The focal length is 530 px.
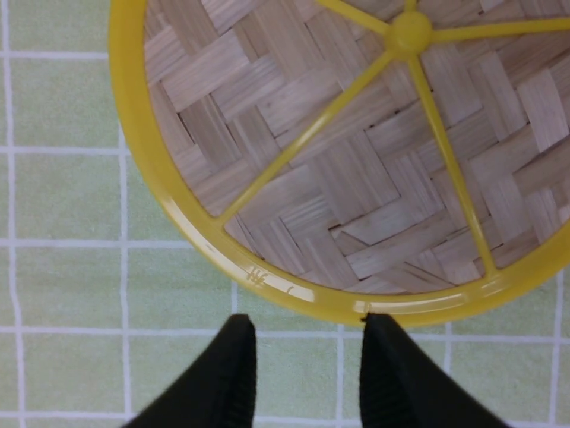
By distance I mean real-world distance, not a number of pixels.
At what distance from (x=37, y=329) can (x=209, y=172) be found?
105 millimetres

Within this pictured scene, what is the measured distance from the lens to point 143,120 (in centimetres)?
20.9

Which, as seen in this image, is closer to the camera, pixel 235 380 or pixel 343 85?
pixel 235 380

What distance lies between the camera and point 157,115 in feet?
0.68

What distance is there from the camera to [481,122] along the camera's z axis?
0.669 feet

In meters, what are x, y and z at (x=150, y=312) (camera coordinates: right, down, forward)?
(-0.058, 0.043, 0.234)

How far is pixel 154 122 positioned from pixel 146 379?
0.369ft

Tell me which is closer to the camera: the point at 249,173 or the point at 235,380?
the point at 235,380

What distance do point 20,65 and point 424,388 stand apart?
0.21 meters

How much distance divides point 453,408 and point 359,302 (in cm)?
13.6

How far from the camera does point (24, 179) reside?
22.8cm

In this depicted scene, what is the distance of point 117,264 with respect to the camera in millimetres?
232

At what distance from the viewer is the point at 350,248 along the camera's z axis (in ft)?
0.69

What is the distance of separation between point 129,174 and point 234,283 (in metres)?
0.06

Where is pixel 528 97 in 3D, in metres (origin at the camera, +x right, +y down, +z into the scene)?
(0.093, -0.044, 0.203)

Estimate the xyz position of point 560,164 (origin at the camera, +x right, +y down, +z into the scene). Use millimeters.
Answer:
(108, -19, 209)

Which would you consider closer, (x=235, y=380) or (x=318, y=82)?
(x=235, y=380)

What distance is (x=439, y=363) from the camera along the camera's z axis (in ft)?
0.78

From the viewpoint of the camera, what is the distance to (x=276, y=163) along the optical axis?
206 mm

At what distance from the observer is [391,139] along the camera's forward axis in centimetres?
20.3

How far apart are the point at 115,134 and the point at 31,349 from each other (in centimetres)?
10.0
